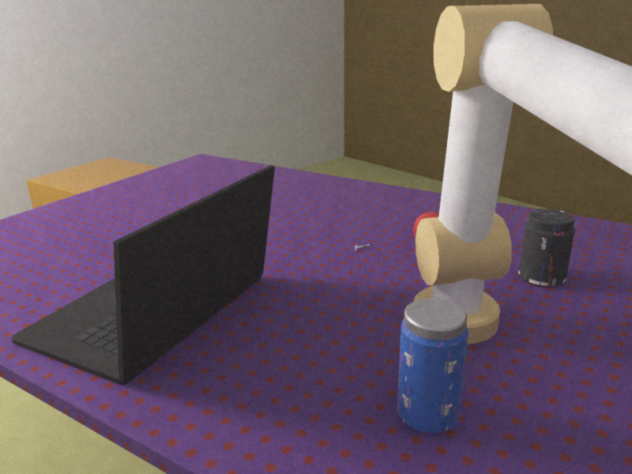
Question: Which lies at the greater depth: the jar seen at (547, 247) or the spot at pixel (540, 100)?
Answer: jar seen at (547, 247)

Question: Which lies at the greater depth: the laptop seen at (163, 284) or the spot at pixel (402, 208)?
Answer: spot at pixel (402, 208)

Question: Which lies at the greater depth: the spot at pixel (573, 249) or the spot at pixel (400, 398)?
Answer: spot at pixel (573, 249)

